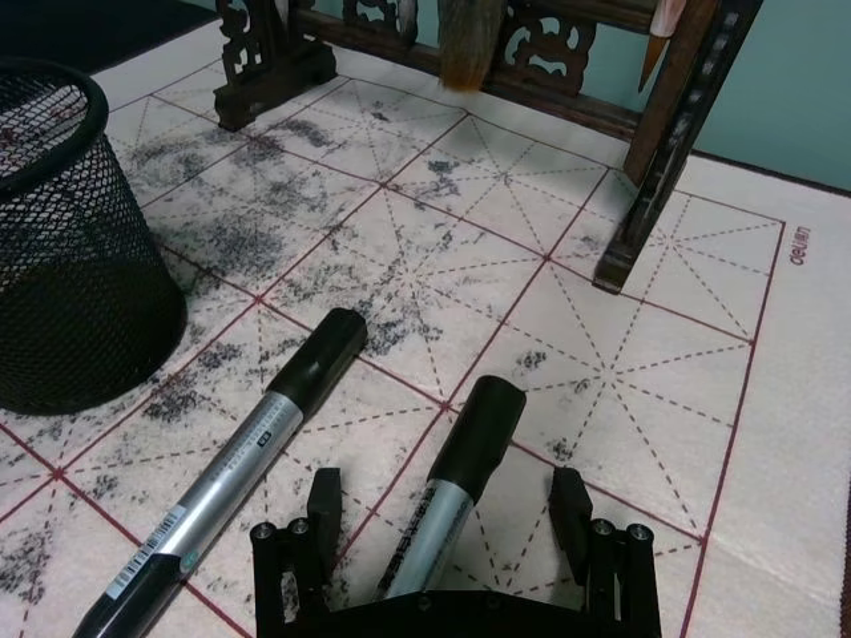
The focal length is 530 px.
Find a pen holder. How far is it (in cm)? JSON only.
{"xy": [73, 265], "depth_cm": 16.6}
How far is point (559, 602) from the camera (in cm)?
16.3
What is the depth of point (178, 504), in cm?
16.7
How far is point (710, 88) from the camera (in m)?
0.204
